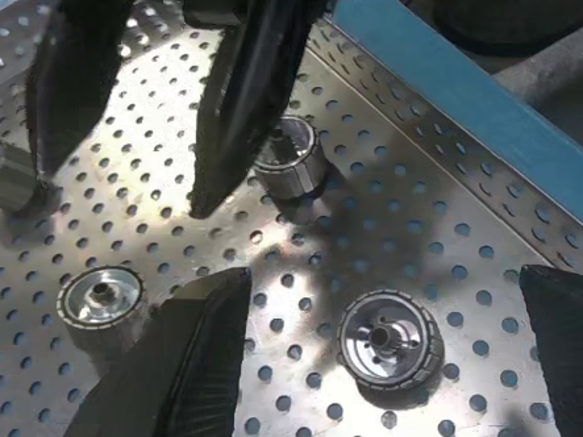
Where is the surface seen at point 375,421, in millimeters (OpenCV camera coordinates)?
(31, 75, 186)

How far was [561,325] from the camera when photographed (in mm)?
86

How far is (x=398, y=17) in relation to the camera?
0.304 meters

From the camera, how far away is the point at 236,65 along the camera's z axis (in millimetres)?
150

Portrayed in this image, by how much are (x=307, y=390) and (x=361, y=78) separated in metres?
0.155

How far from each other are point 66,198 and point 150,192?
0.163 feet

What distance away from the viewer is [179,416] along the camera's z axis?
6.4 cm

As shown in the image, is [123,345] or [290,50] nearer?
[290,50]

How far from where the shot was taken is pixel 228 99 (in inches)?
5.85

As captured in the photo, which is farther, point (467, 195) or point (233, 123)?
point (467, 195)

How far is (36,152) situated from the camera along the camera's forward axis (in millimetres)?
182

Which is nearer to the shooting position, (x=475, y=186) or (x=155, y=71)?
(x=475, y=186)

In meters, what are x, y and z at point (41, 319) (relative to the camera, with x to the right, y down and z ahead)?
(-0.118, 0.048, 0.252)

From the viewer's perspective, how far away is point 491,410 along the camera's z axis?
0.177 metres

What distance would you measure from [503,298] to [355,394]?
0.223 feet

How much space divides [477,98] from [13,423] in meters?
0.260

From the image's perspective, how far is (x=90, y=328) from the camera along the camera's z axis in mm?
224
